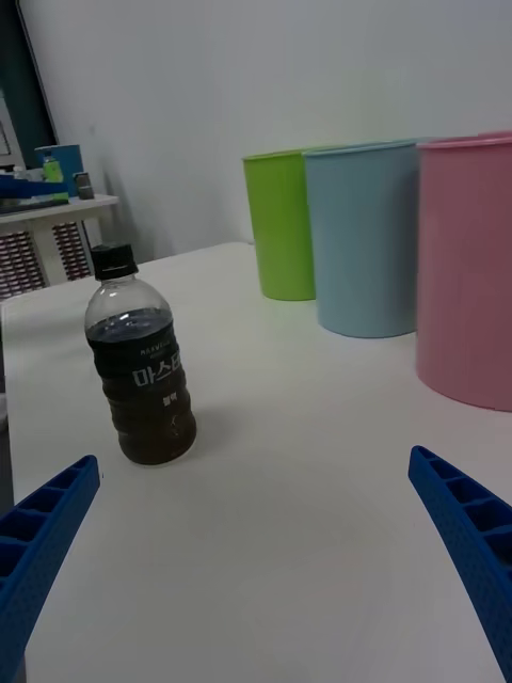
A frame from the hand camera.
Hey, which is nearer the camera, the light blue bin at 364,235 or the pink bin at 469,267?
The pink bin

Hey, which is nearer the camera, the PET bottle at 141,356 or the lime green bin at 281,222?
The PET bottle

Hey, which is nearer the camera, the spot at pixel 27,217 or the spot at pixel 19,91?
The spot at pixel 27,217

